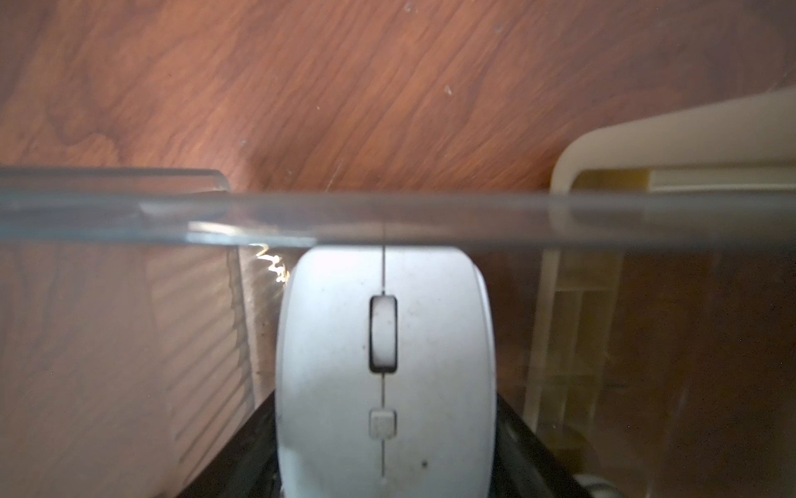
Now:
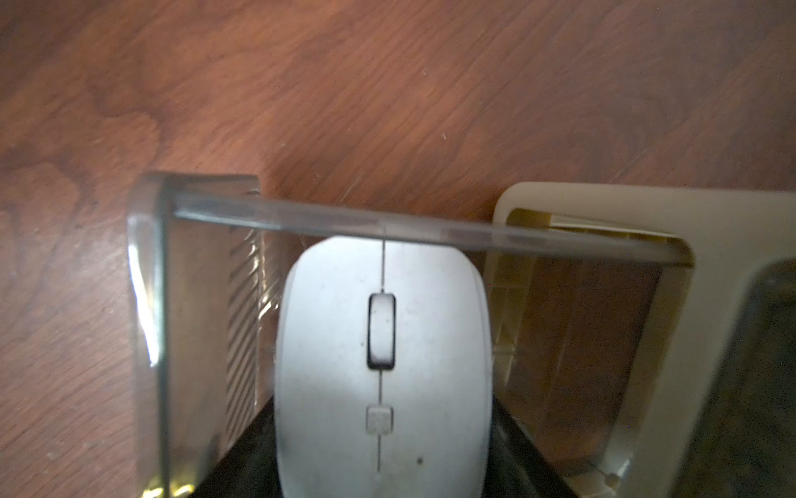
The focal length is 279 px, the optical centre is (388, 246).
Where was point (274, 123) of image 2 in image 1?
[230, 118]
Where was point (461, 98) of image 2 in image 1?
[467, 32]
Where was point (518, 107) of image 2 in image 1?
[561, 23]
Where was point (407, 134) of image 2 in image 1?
[395, 98]
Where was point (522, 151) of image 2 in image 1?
[577, 88]
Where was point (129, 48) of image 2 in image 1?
[74, 68]
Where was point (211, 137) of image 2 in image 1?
[167, 147]
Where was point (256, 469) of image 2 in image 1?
on the gripper
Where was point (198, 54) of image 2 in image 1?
[138, 56]
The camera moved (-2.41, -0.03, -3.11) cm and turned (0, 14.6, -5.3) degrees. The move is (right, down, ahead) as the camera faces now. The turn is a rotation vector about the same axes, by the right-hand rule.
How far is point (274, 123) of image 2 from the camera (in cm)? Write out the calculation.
In image 1: (230, 118)
Lens distortion: small, but non-square pixels can throw off triangulation
Depth by eye ~ 10.4 cm
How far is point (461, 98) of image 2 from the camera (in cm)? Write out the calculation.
In image 1: (467, 32)
Lens distortion: small, but non-square pixels can throw off triangulation
Depth by eye ~ 12.1 cm
